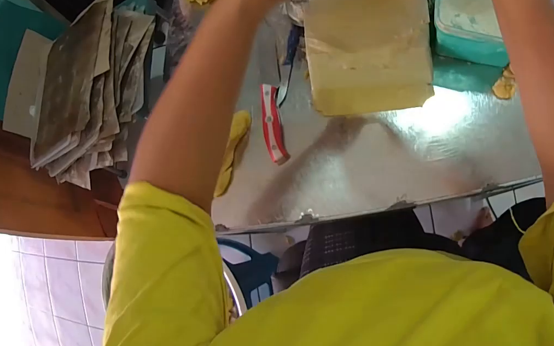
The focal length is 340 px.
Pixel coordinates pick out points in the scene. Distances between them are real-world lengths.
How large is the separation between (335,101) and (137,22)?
2.237ft

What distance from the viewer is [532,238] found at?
241 mm

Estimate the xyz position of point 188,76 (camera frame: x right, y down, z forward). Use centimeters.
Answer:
(-7.3, -7.3, 25.4)

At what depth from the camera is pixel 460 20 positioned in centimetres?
43.2

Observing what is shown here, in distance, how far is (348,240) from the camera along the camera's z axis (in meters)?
0.518

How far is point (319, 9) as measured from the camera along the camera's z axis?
0.427 metres

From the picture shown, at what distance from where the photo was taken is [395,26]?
406 millimetres

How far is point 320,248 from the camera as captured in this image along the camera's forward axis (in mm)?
535

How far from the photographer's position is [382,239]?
524mm

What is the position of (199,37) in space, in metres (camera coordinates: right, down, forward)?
(-0.066, -0.103, 0.247)

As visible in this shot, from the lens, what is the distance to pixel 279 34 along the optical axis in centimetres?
50.2

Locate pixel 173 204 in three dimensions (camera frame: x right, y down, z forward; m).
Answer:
(-0.090, 0.028, 0.282)

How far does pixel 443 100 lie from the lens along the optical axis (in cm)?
152.6
